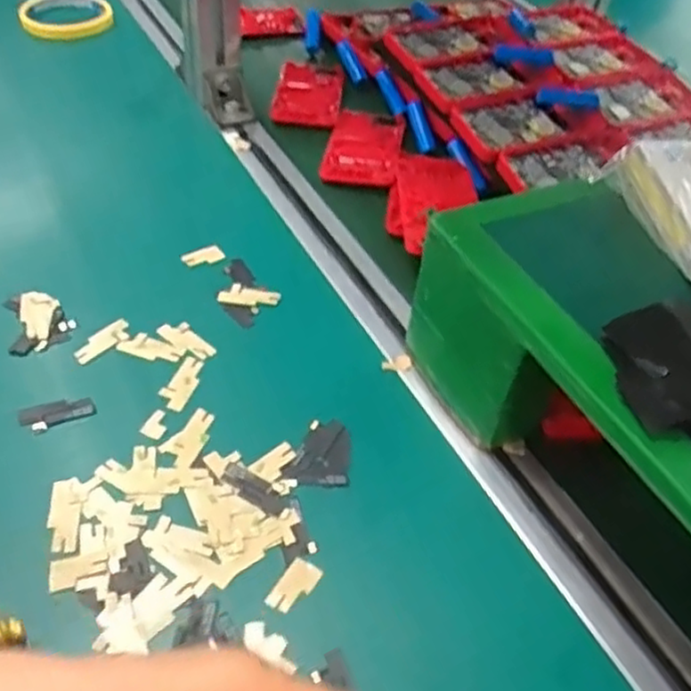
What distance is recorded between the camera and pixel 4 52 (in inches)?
32.62

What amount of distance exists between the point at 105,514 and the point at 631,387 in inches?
10.21

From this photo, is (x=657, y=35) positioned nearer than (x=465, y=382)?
No

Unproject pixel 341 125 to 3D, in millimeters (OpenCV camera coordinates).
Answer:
(-4, -195, 633)

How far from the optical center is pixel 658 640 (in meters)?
0.342

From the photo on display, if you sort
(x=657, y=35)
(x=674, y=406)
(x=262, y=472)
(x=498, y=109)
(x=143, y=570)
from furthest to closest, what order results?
(x=657, y=35), (x=498, y=109), (x=262, y=472), (x=143, y=570), (x=674, y=406)

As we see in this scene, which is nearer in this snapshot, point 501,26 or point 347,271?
point 347,271

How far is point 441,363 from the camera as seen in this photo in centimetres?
42.4

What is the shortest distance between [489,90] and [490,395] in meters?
0.343

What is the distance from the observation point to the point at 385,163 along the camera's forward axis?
597 millimetres

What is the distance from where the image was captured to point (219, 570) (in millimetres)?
348

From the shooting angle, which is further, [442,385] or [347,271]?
[347,271]

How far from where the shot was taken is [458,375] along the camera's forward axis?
40.8cm

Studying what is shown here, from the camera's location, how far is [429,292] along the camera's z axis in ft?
1.351

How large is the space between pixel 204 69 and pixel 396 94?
17.4 centimetres

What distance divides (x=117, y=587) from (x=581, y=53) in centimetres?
60.4

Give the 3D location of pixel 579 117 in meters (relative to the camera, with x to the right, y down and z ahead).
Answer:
(0.196, -0.191, 0.598)

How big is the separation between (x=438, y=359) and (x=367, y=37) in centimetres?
46.9

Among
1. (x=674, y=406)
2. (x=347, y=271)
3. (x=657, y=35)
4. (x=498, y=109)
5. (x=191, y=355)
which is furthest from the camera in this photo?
(x=657, y=35)

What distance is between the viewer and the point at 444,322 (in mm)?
413

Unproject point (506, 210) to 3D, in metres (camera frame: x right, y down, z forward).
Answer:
(0.089, -0.075, 0.396)

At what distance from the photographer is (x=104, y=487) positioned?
0.377m

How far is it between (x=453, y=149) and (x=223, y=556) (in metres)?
0.389
